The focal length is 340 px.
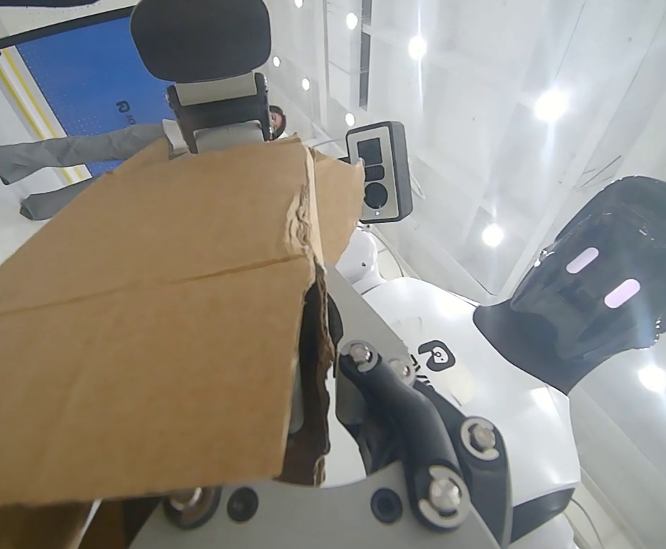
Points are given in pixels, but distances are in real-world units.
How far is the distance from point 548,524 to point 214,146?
1.354ft

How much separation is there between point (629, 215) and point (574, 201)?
4292 mm

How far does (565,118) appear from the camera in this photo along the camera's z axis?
11.431 feet

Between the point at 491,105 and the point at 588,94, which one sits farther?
the point at 491,105

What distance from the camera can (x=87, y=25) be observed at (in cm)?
199.5

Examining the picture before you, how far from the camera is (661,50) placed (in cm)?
269.9

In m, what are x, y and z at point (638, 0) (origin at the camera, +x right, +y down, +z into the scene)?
(2.633, -2.349, 2.644)

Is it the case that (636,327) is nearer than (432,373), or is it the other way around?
(432,373)

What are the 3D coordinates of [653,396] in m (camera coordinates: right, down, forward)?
(3.032, 1.156, 3.110)

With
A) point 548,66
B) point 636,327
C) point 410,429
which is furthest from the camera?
point 548,66

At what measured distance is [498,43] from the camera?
141.39 inches

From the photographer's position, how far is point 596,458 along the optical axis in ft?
12.276

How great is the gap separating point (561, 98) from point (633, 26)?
806mm

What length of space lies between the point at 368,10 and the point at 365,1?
11.5 centimetres

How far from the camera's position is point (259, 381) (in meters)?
0.058

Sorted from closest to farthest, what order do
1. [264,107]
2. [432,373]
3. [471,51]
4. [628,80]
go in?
[264,107]
[432,373]
[628,80]
[471,51]

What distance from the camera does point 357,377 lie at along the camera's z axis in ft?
0.278

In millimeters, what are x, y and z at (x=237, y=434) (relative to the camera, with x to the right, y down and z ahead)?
(-15, 25, 52)

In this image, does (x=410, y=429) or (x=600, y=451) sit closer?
(x=410, y=429)

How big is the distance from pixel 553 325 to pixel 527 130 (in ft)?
14.047

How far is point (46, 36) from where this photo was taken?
1948mm

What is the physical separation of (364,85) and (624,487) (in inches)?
239.40

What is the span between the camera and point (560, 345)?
0.396 meters
